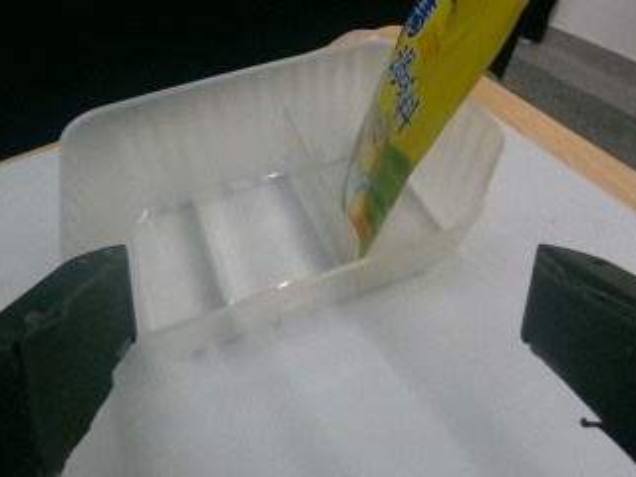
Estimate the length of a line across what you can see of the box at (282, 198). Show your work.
Real size ~ 16.1 cm
Opposite edges: (246, 70), (313, 305)
Size in pixels = sqrt((313 - 246)**2 + (305 - 70)**2) = 244 px
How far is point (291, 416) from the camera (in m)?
0.237
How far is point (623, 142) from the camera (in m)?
1.283
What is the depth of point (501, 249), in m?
0.292
